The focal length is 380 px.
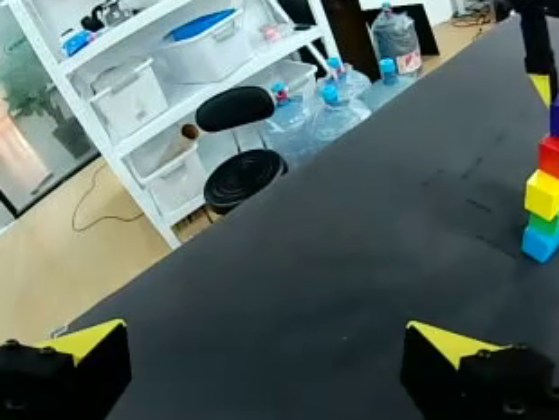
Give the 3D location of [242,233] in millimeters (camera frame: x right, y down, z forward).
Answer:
(-48, 31, 492)

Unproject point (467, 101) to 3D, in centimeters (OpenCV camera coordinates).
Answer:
(30.1, -16.7, 53.3)

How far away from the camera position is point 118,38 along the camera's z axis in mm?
1208

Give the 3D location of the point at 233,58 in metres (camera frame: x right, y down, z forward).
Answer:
(-0.185, -0.618, 1.459)

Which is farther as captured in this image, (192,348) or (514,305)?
(192,348)

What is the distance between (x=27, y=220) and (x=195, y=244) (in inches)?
113.70

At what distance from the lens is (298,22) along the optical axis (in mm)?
1815

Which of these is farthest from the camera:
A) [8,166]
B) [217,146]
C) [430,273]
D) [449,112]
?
[8,166]

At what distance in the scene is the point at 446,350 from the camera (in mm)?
84

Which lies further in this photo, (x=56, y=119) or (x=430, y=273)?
(x=56, y=119)

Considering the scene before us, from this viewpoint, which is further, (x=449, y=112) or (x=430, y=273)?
(x=449, y=112)

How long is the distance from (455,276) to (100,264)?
191.5 cm

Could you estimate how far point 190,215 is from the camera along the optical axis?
1799 mm

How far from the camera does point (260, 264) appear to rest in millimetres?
441

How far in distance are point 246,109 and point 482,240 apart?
1062mm

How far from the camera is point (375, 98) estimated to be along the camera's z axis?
4.529ft

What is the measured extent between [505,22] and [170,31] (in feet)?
4.787

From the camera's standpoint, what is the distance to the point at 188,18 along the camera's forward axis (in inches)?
65.00

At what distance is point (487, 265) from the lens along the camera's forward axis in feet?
1.080

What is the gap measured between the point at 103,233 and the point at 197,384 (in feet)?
6.499

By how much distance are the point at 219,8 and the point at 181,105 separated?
66.8cm

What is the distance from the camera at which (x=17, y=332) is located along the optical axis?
165.0 centimetres

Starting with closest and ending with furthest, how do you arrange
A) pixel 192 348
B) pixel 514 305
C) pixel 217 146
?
pixel 514 305
pixel 192 348
pixel 217 146
